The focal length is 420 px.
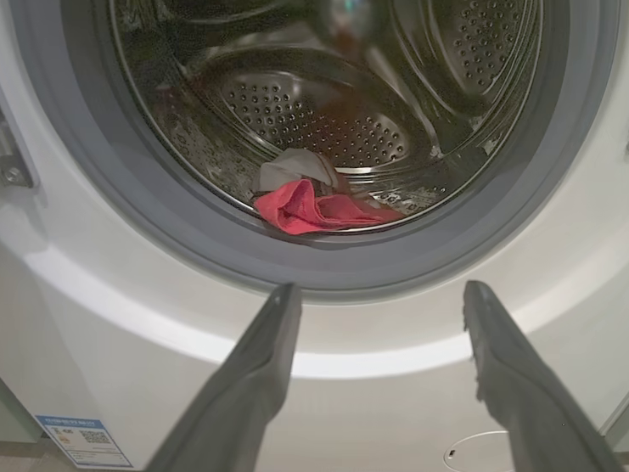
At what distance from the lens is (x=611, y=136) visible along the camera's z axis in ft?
0.757

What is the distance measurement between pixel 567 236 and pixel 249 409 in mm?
280

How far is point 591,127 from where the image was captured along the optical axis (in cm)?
23.3

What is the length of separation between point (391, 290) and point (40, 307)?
0.273 meters

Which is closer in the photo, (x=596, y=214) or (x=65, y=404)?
(x=596, y=214)

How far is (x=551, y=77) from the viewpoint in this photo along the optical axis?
0.227 metres

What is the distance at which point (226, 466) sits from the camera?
0.224 ft

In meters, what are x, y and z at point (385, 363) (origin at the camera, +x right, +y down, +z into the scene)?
(0.064, 0.116, 0.372)

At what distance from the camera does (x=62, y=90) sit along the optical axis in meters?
0.264

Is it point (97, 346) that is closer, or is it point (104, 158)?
point (104, 158)

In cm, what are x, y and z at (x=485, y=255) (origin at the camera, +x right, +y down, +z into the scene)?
(13.0, 1.5, 30.2)

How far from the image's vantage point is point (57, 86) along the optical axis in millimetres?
263

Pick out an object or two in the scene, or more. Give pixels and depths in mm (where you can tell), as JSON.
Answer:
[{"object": "blue-white sticker", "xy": [84, 441], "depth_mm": 501}, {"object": "drum", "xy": [351, 98]}]

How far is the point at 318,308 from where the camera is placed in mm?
357

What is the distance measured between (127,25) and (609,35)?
0.991 ft

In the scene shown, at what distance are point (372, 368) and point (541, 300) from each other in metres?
0.160

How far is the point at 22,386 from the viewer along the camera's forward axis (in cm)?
44.2

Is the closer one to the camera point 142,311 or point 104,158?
point 104,158
